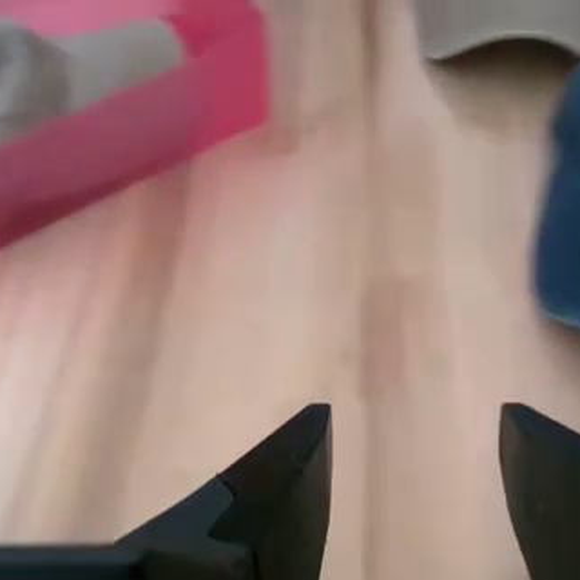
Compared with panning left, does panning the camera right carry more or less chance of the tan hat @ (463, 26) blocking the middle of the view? more
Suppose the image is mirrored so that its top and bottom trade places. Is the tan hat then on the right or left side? right
